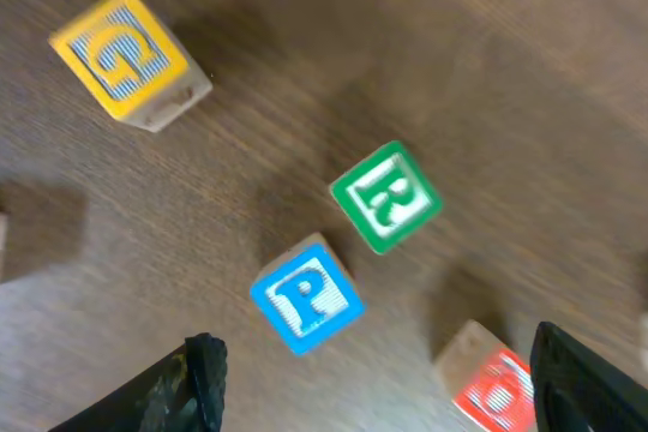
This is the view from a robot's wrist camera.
the blue-lettered block @ (310, 304) approach depth from the jaw tips: 4 cm
the blue-lettered block @ (310, 304) sideways distance from gripper: left 2 cm
